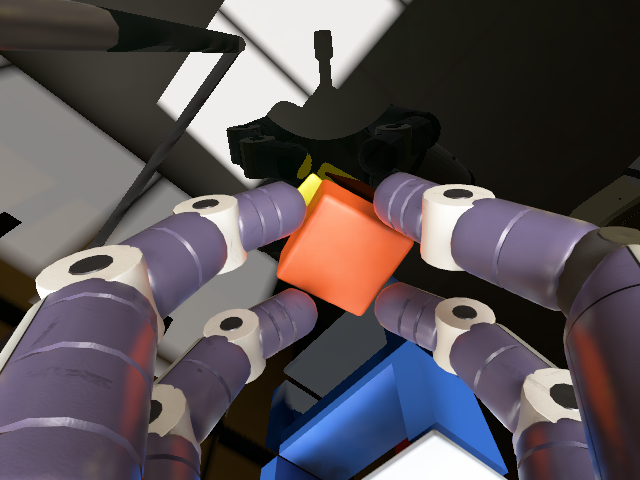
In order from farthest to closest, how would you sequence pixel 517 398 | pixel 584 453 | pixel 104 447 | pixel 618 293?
pixel 517 398
pixel 584 453
pixel 618 293
pixel 104 447

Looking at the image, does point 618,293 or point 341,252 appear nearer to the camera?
point 618,293

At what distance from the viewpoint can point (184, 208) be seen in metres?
0.158

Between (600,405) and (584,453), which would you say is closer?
(600,405)

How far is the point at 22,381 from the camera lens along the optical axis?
71 millimetres

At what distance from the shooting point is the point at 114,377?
78 mm

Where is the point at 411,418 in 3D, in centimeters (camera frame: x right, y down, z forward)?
(5.1, 10.0, 22.4)

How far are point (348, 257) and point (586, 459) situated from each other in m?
0.125

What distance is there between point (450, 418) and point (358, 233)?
0.118 metres

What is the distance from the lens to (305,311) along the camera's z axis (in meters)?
0.201

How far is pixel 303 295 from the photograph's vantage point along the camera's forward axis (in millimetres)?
207

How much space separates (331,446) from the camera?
305mm

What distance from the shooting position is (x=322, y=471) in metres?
0.317

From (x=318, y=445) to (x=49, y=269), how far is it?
253 millimetres

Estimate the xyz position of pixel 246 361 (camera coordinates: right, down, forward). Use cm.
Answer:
(-3.2, 5.3, 17.5)

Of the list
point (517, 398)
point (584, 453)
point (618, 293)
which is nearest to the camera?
point (618, 293)

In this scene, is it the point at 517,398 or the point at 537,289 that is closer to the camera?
the point at 537,289

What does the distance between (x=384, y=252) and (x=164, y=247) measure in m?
0.115

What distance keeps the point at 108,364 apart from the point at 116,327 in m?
0.013

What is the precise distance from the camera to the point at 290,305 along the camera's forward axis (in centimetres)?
19.9

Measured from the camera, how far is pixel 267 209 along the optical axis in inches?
6.64

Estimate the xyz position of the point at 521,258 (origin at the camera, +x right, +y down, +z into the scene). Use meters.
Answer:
(0.060, 0.006, 0.119)
